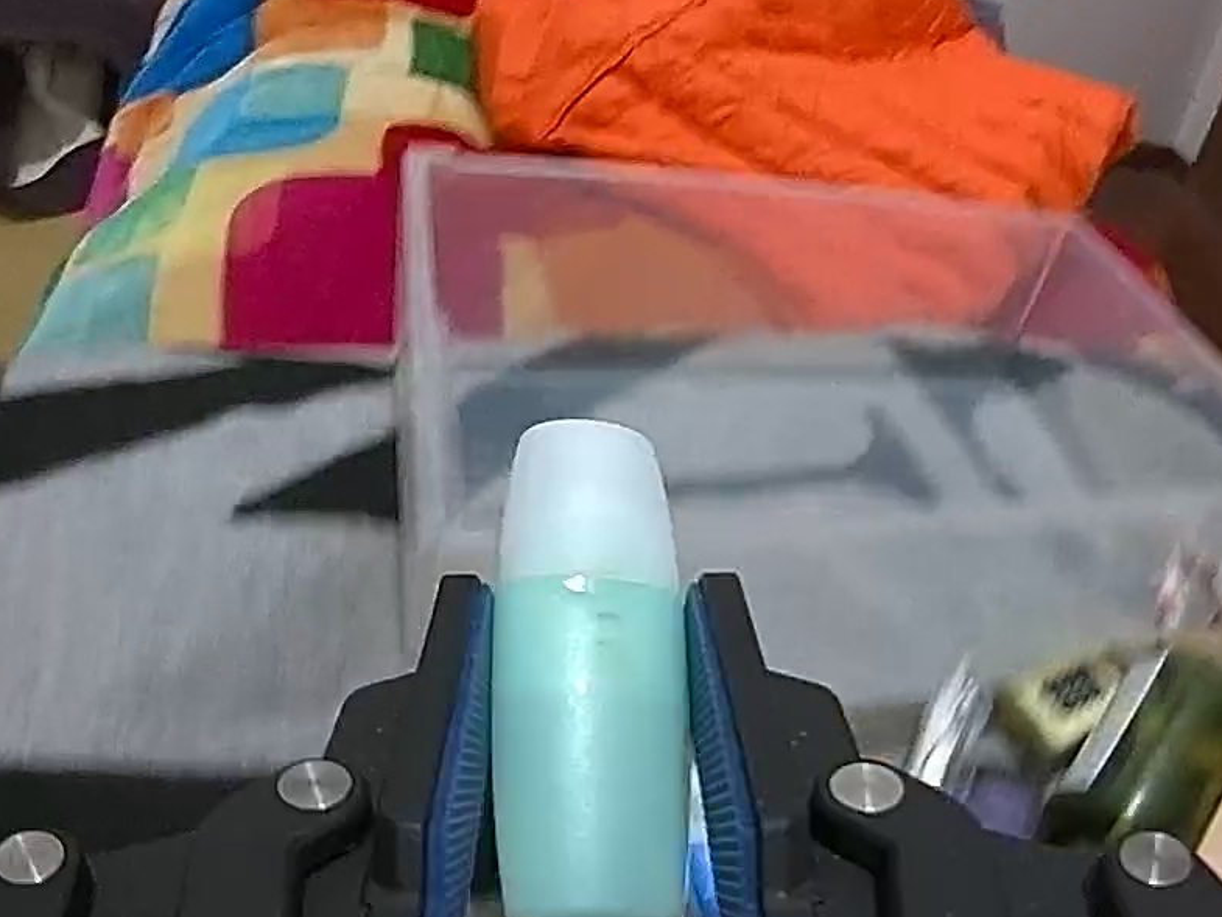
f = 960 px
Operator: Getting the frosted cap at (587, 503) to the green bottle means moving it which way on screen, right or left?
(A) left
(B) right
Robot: B
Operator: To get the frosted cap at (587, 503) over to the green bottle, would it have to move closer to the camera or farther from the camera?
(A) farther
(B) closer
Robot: A
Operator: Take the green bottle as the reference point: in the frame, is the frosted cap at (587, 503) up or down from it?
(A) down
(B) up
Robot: B
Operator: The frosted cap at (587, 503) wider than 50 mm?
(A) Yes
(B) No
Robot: B
